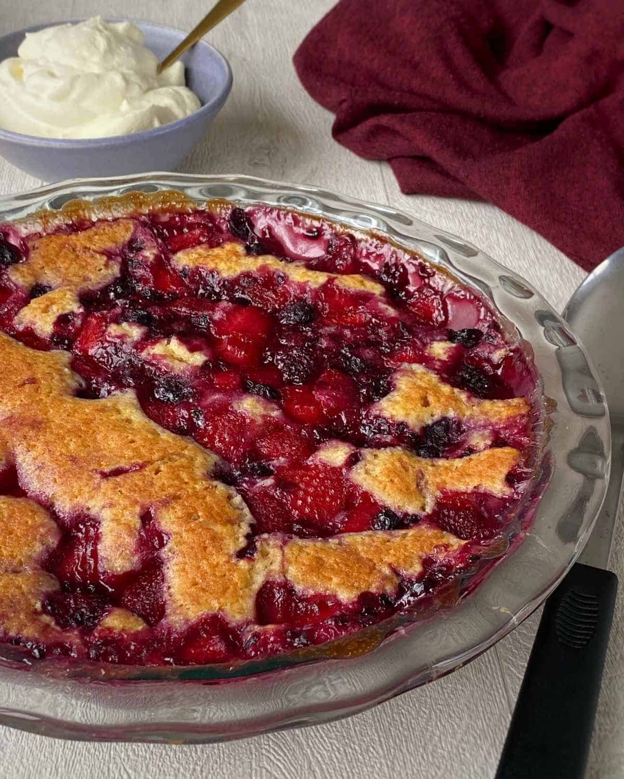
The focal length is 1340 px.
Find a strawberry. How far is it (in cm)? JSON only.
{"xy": [313, 491], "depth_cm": 41.3}
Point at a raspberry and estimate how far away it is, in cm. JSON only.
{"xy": [283, 445], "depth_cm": 42.4}
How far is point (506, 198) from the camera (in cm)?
58.1
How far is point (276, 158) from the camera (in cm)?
63.4
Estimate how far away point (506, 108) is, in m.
0.608
